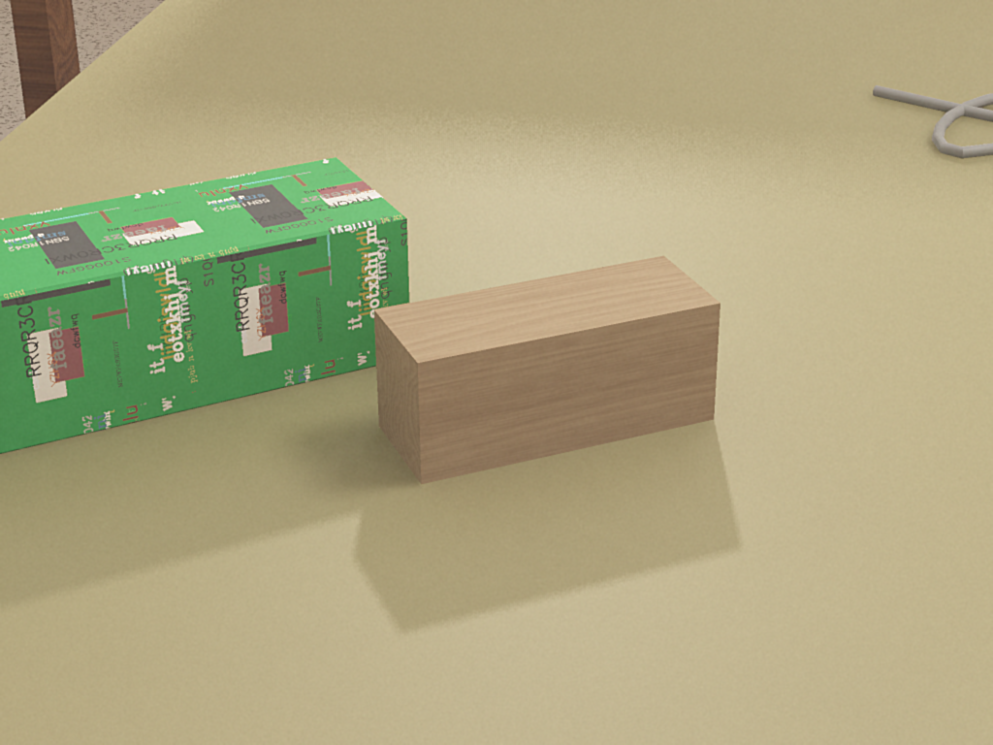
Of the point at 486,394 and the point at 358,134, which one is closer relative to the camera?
the point at 486,394

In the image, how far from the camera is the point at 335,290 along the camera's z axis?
18.95 inches

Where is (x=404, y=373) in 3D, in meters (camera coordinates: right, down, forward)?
(-0.022, 0.000, 0.441)

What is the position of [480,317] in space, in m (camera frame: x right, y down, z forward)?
(-0.004, -0.013, 0.450)

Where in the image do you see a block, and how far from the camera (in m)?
[545,367], 0.444 m

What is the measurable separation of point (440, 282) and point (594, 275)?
8.3cm

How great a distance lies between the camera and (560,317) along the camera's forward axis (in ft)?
1.475

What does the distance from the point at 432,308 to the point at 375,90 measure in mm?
252

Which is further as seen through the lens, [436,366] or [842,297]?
[842,297]

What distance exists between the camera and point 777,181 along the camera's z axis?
1.998ft

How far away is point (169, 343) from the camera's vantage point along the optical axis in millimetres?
466

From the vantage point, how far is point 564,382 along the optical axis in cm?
44.8

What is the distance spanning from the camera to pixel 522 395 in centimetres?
44.5

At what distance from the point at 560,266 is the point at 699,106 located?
0.478ft

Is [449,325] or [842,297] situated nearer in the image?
[449,325]

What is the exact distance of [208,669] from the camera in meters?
0.382

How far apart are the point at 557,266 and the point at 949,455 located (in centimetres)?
14.4

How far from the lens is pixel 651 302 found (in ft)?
1.499
